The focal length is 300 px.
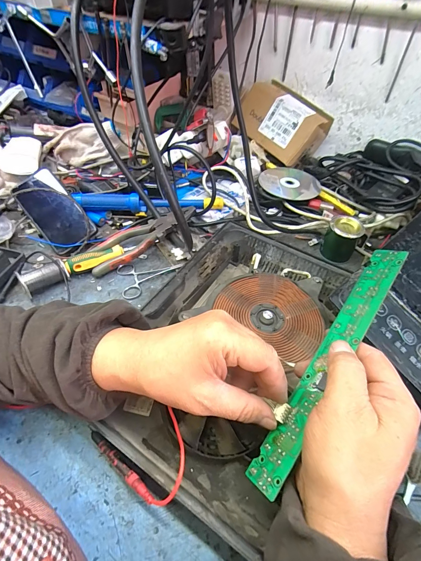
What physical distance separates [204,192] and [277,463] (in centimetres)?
47.3

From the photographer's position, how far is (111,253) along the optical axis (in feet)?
1.56

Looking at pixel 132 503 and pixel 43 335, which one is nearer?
pixel 43 335

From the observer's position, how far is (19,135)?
2.121ft

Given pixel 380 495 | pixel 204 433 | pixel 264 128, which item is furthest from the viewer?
pixel 264 128

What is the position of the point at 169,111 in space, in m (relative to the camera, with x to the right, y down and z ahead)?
(-0.099, -0.411, 0.717)

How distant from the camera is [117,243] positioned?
0.49m

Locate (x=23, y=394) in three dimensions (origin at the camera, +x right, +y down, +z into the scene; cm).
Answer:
(-17.2, 10.5, 27.3)

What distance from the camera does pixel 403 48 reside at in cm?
51.3

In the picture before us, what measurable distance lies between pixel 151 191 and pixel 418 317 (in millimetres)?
494

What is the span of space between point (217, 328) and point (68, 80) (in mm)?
951

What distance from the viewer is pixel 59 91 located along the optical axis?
0.84 meters

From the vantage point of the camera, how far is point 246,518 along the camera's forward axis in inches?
10.46

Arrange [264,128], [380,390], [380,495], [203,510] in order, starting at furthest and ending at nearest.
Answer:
[264,128]
[203,510]
[380,390]
[380,495]

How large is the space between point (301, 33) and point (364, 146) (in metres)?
0.26

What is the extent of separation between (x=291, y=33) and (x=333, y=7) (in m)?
0.09

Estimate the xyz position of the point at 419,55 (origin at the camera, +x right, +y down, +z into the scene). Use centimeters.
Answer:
(36.2, -38.9, 51.1)

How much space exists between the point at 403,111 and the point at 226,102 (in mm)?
363

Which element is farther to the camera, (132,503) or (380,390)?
(132,503)

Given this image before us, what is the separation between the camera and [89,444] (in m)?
0.32

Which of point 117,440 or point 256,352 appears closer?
point 256,352

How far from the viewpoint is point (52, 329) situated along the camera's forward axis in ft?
0.84

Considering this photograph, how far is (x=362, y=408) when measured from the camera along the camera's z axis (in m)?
0.20
